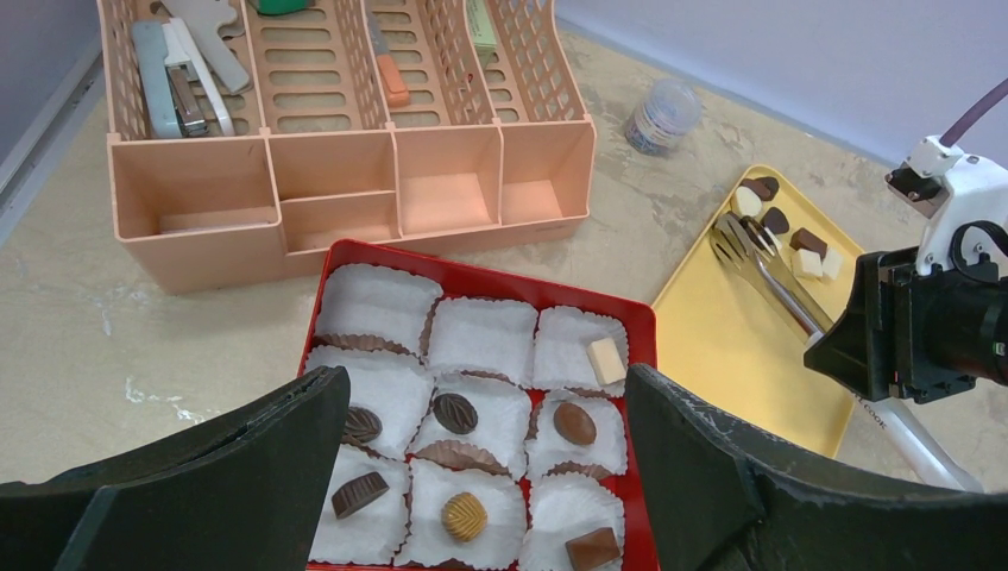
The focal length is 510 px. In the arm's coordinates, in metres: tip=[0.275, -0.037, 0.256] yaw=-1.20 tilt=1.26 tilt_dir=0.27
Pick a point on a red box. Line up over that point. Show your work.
Red box: pixel (467, 280)
Spot straight below the gripper: (396, 456)
Error right in the picture ≈ 0.038 m
Error up in the picture ≈ 0.123 m
Picture right, in the arm's axes = (cos(yaw), sin(yaw)) = (cos(-1.20), sin(-1.20)) = (0.362, -0.932)
Picture up, in the arm's axes = (-sin(yaw), cos(yaw)) = (0.932, 0.362)
Move = error right · picture right + error up · picture up = 0.038 · (0.362, -0.932) + 0.123 · (0.932, 0.362) = (0.128, 0.009) m
Target = tip + move = (0.275, -0.037) + (0.128, 0.009) = (0.403, -0.028) m
Distance to move = √(0.128² + 0.009²) = 0.128 m
Lined up before moving (within 0.02 m)? 0.128 ≥ 0.02, so no
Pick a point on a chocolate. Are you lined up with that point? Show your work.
Chocolate: pixel (361, 490)
Spot straight below the gripper: (396, 456)
Error right in the picture ≈ -0.019 m
Error up in the picture ≈ -0.022 m
Picture right, in the arm's axes = (cos(yaw), sin(yaw)) = (cos(-1.20), sin(-1.20)) = (0.362, -0.932)
Picture up, in the arm's axes = (-sin(yaw), cos(yaw)) = (0.932, 0.362)
Move = error right · picture right + error up · picture up = -0.019 · (0.362, -0.932) + (-0.022) · (0.932, 0.362) = (-0.027, 0.010) m
Target = tip + move = (0.275, -0.037) + (-0.027, 0.010) = (0.248, -0.027) m
Distance to move = √((-0.027)² + 0.010²) = 0.029 m
Lined up (within 0.02 m)? 0.029 ≥ 0.02, so no
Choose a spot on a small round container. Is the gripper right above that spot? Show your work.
Small round container: pixel (662, 119)
Spot straight below the gripper: (396, 456)
Error right in the picture ≈ 0.223 m
Error up in the picture ≈ 0.317 m
Picture right, in the arm's axes = (cos(yaw), sin(yaw)) = (cos(-1.20), sin(-1.20)) = (0.362, -0.932)
Picture up, in the arm's axes = (-sin(yaw), cos(yaw)) = (0.932, 0.362)
Move = error right · picture right + error up · picture up = 0.223 · (0.362, -0.932) + 0.317 · (0.932, 0.362) = (0.376, -0.093) m
Target = tip + move = (0.275, -0.037) + (0.376, -0.093) = (0.651, -0.130) m
Distance to move = √(0.376² + (-0.093)²) = 0.387 m
Lined up (within 0.02 m)? 0.387 ≥ 0.02, so no
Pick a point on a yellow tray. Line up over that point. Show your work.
Yellow tray: pixel (729, 347)
Spot straight below the gripper: (396, 456)
Error right in the picture ≈ 0.303 m
Error up in the picture ≈ 0.108 m
Picture right, in the arm's axes = (cos(yaw), sin(yaw)) = (cos(-1.20), sin(-1.20)) = (0.362, -0.932)
Picture up, in the arm's axes = (-sin(yaw), cos(yaw)) = (0.932, 0.362)
Move = error right · picture right + error up · picture up = 0.303 · (0.362, -0.932) + 0.108 · (0.932, 0.362) = (0.210, -0.243) m
Target = tip + move = (0.275, -0.037) + (0.210, -0.243) = (0.485, -0.280) m
Distance to move = √(0.210² + (-0.243)²) = 0.321 m
Lined up before moving (within 0.02 m)? 0.321 ≥ 0.02, so no
